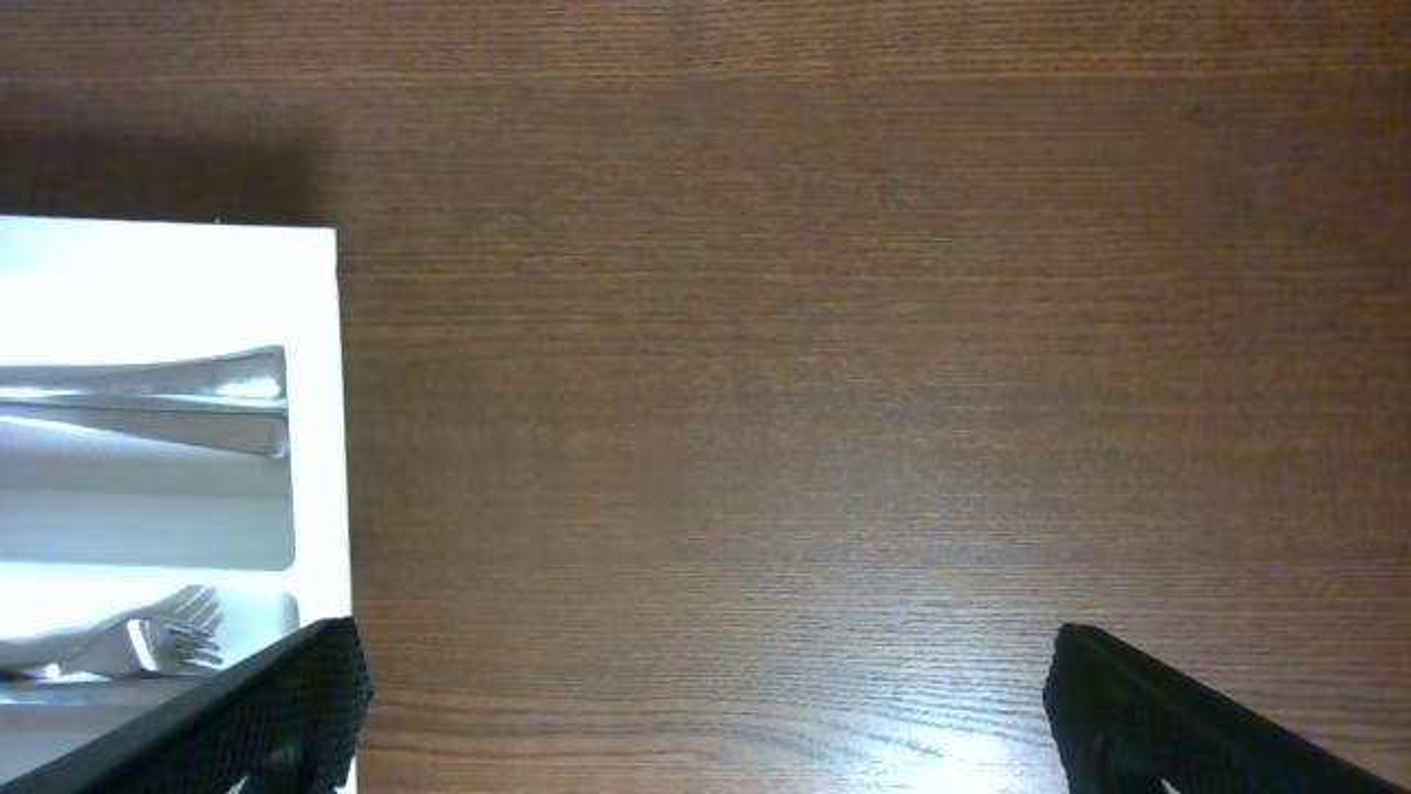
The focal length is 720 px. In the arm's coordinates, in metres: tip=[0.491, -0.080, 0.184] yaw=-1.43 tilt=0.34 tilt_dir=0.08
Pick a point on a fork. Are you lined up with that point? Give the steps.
Fork: at (155, 647)
Where the gripper would land: (692, 437)
Error right in the picture ≈ -0.218 m
Error up in the picture ≈ -0.087 m
Picture right, in the arm's axes = (cos(yaw), sin(yaw)) = (cos(-1.43), sin(-1.43)) = (0.140, -0.990)
Picture up, in the arm's axes = (-sin(yaw), cos(yaw)) = (0.990, 0.140)
Move = error right · picture right + error up · picture up = -0.218 · (0.140, -0.990) + (-0.087) · (0.990, 0.140) = (-0.117, 0.204) m
New position = tip + move = (0.491, -0.080) + (-0.117, 0.204) = (0.374, 0.124) m
Distance to move = √((-0.117)² + 0.204²) = 0.235 m
Lined up (within 0.02 m)? 0.235 ≥ 0.02, so no
